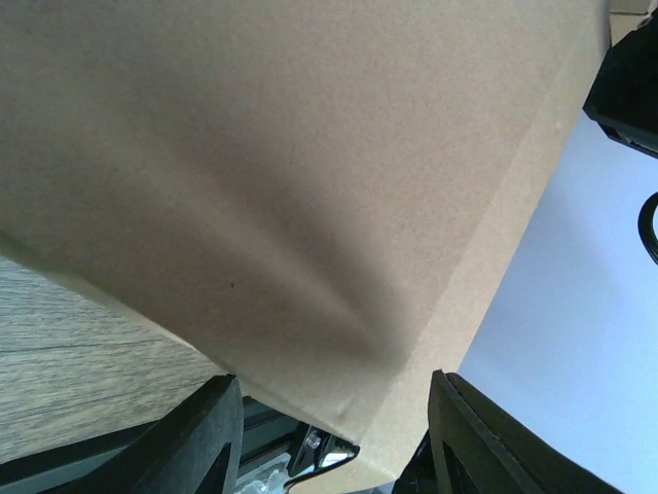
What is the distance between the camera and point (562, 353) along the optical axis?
59.1cm

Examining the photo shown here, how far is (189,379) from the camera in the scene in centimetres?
19.3

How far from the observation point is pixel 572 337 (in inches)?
23.16

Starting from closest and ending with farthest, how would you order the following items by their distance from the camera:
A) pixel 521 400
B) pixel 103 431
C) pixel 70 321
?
pixel 70 321 → pixel 103 431 → pixel 521 400

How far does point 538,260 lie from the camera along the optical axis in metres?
0.619

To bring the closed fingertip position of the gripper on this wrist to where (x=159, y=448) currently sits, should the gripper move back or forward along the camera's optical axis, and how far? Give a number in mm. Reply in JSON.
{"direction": "back", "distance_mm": 35}

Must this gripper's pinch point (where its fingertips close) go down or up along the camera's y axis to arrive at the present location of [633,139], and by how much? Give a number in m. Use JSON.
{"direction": "up", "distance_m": 0.088}

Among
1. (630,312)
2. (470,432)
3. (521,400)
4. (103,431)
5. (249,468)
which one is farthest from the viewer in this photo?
(521,400)

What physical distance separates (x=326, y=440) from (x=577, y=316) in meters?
0.442

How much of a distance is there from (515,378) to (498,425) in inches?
24.83

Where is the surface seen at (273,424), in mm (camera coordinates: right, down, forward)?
(-41, 121, 280)

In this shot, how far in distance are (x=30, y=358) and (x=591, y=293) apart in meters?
0.659

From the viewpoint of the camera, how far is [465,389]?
80 mm

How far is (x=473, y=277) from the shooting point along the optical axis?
13.1cm

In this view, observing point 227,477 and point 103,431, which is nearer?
point 227,477

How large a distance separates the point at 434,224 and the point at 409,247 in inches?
0.46

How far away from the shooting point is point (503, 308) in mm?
635

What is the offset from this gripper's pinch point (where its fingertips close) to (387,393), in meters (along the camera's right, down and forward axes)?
(0.015, 0.006, 0.020)

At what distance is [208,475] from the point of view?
7.7 cm

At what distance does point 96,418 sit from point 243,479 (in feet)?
0.478

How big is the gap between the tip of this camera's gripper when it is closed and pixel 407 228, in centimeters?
4.8

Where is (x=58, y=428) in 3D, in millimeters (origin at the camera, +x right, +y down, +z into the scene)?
(-98, 64, 142)

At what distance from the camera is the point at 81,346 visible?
0.138 metres

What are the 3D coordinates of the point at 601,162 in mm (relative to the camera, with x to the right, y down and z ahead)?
(402, -132, 596)

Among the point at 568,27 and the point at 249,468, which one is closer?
the point at 568,27

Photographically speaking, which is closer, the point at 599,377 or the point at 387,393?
the point at 387,393

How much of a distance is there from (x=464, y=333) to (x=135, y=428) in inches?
5.71
